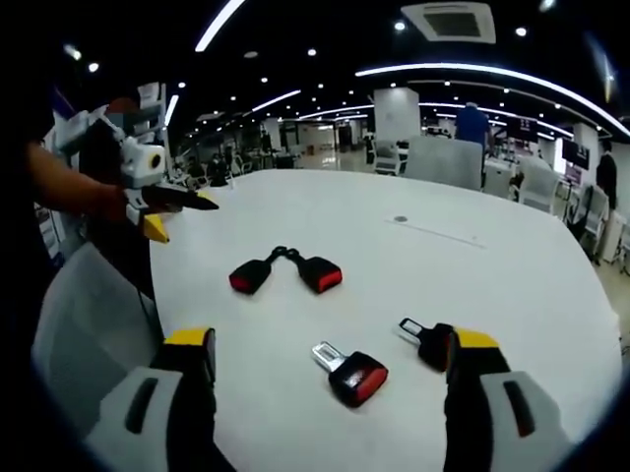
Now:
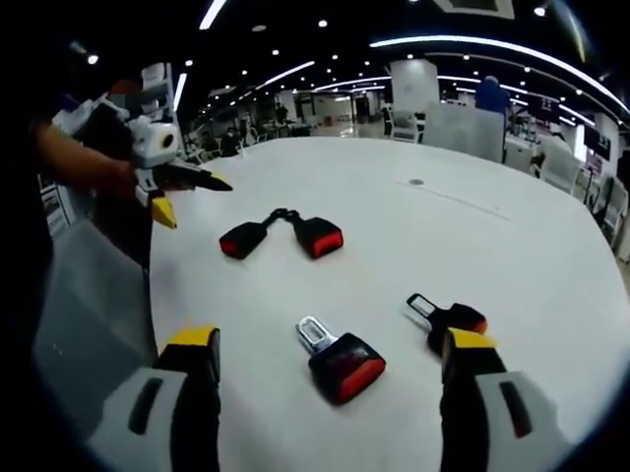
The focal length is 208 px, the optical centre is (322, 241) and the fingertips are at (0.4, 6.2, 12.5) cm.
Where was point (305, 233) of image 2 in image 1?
[308, 271]
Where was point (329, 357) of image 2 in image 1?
[343, 371]
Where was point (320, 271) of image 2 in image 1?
[324, 304]
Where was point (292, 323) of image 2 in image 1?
[307, 348]
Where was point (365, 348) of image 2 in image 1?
[372, 361]
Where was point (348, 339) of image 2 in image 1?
[358, 356]
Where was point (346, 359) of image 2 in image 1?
[357, 371]
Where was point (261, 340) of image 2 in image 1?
[282, 364]
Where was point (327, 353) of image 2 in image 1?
[341, 368]
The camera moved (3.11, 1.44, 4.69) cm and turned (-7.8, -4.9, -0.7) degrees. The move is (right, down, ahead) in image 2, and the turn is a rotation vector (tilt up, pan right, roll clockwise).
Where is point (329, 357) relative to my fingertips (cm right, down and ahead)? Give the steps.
In image 1: (343, 371)
Lens distortion: too large to triangulate
Depth by eye ≈ 14.2 cm
Right of the camera ≈ 0.6 cm
Down from the camera ≈ 8.9 cm
From the fingertips = (right, down, depth) − fingertips = (0.6, 8.9, 14.2) − (0.4, 6.2, 12.5) = (0.2, 2.7, 1.7) cm
Between the fingers? no
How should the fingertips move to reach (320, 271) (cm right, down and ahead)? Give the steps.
In image 1: (324, 304)
Lens distortion: small
Without the rotation = (324, 304) rotated by (7.8, 4.9, 0.7) degrees = (341, 274)
Shift in x = 341 − 320 = 21 px
Pixels from centre = 341 − 322 = 19 px
Depth = (focal length × move right − pixels from centre × move ahead) / shift = (208 × 3.11 − 19 × 4.69) / 21 = (646.88 − 89.11) / 21 = 557.77 / 21 = 26.6 cm
Right of the camera ≈ -0.2 cm
Down from the camera ≈ 4.0 cm
From the fingertips = (right, down, depth) − fingertips = (-0.2, 4.0, 26.6) − (0.4, 6.2, 12.5) = (-0.6, -2.2, 14.1) cm
Between the fingers? no
